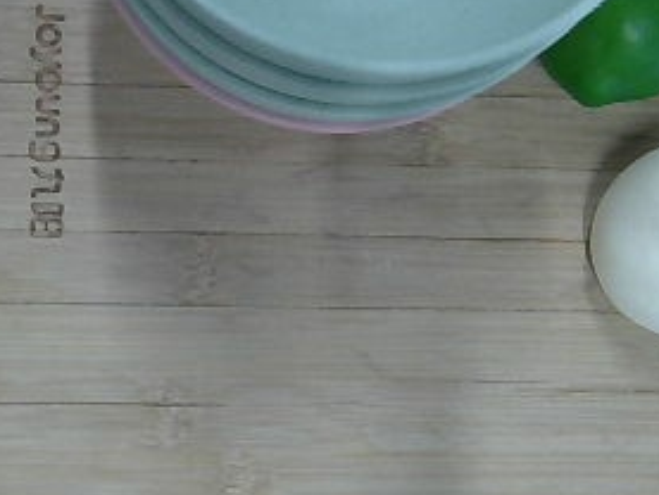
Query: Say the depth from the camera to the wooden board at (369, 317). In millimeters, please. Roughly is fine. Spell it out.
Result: three hundred forty-seven millimetres
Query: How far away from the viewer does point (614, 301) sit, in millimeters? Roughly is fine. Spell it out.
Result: three hundred fifty-three millimetres
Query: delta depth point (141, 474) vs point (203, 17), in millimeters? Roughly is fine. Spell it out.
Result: ninety-seven millimetres
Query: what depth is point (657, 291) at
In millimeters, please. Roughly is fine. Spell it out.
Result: three hundred forty millimetres
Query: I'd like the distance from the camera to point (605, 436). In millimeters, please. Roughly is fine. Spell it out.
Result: three hundred sixty-two millimetres
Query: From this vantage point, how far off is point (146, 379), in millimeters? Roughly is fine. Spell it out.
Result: three hundred thirty-two millimetres
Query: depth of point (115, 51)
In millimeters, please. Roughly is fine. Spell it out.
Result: three hundred thirty-three millimetres
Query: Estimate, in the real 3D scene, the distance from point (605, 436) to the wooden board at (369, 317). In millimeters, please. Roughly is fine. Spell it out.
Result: eighty-five millimetres
